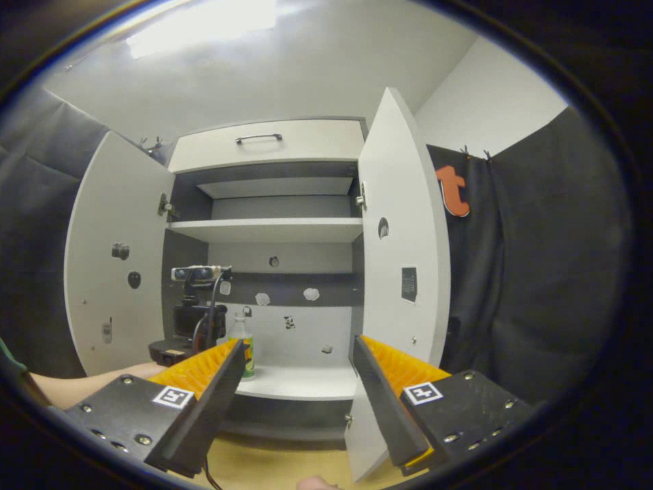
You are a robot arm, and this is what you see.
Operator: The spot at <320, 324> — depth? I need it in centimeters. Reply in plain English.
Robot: The spot at <320, 324> sits 66.6 centimeters from the camera.
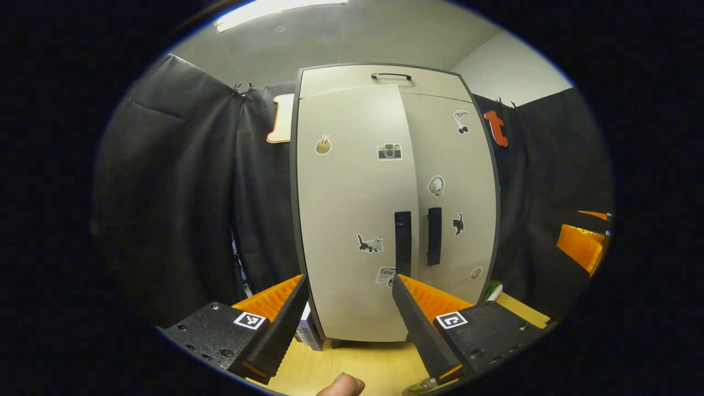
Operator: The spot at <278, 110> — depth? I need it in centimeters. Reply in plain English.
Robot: The spot at <278, 110> sits 68.2 centimeters from the camera.
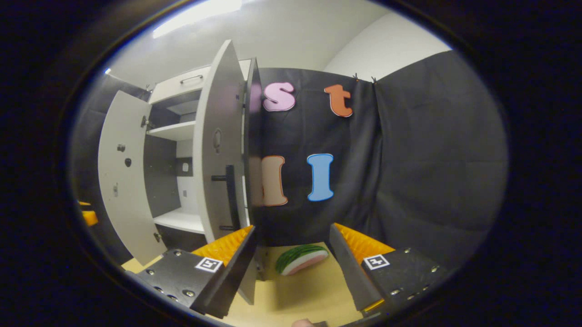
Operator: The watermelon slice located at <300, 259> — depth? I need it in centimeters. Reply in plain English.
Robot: The watermelon slice located at <300, 259> sits 57.2 centimeters from the camera.
